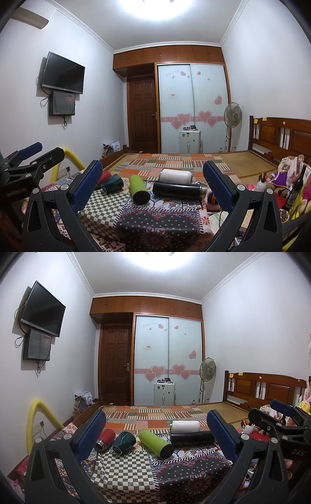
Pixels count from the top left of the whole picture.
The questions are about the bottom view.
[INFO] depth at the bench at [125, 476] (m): 0.261
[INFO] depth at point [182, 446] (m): 0.427
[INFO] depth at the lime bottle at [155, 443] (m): 0.383
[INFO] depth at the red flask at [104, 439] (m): 0.388
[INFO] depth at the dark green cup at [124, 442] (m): 0.383
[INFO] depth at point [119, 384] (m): 2.878
